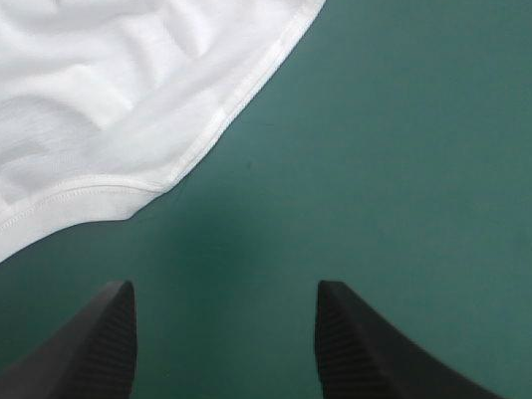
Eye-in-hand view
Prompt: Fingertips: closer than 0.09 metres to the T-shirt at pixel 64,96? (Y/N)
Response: N

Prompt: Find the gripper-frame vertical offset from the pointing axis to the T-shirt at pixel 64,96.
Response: 0.024 metres up

